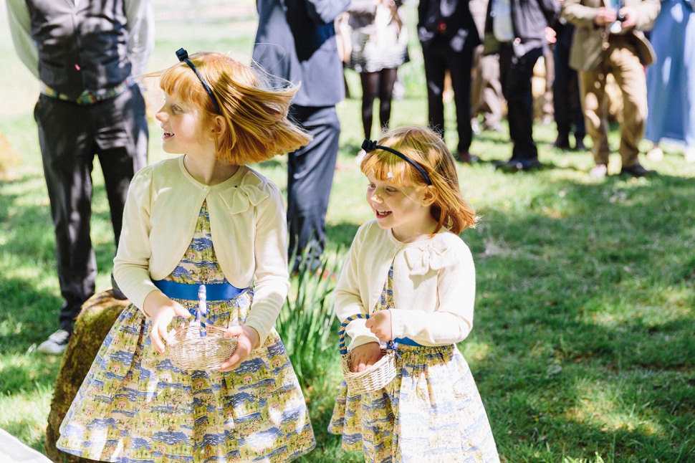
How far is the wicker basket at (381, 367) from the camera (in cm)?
193.8
